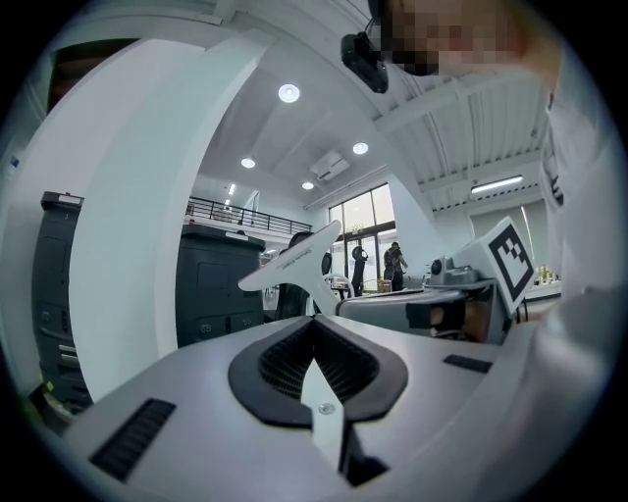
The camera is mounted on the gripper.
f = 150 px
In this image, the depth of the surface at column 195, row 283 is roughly 0.54 metres.
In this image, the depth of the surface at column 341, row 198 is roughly 7.21 metres.
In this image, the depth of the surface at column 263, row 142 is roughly 4.09 metres.
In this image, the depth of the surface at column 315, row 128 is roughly 3.64 metres.
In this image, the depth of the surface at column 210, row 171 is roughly 4.66 metres.
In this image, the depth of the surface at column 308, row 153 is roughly 4.77 metres.
